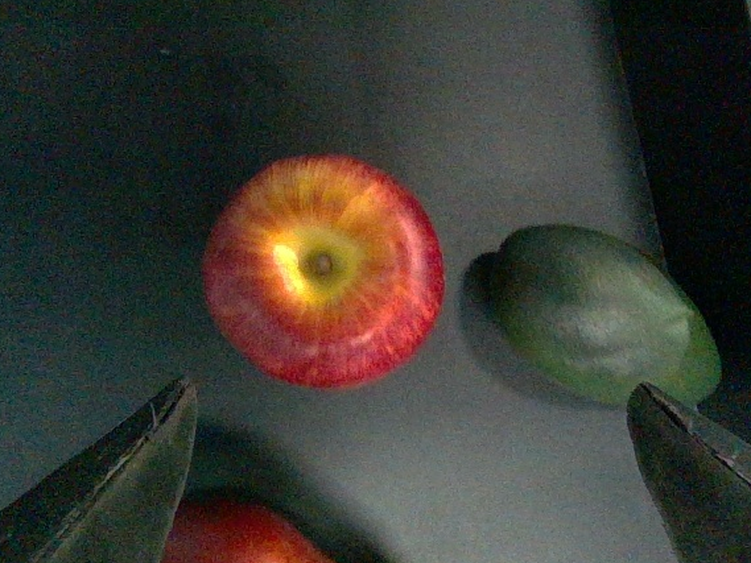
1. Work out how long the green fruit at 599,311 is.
Approximately 0.09 m.
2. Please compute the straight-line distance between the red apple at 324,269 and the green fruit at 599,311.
Approximately 0.10 m.
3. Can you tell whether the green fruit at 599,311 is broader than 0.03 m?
Yes.
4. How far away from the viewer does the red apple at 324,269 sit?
Approximately 0.16 m.
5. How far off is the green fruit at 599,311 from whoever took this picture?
Approximately 0.18 m.
